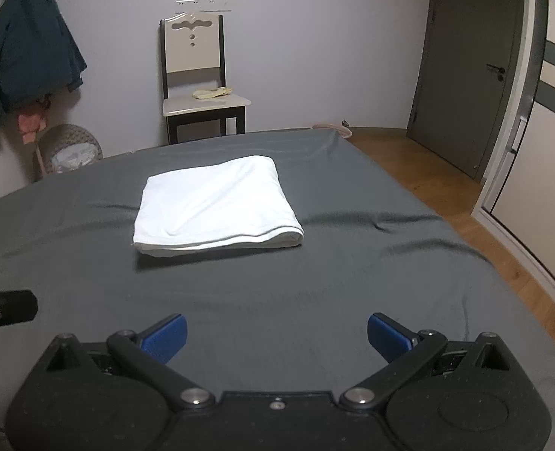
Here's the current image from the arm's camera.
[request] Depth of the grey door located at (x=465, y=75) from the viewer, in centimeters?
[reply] 161.3cm
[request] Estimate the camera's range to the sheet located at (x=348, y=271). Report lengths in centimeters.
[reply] 32.4cm
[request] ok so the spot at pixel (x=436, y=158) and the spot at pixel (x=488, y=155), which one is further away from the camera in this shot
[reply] the spot at pixel (x=436, y=158)
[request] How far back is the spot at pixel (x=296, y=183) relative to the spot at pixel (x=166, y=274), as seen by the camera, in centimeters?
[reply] 17.7cm
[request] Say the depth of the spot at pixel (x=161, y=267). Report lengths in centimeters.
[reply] 31.1cm
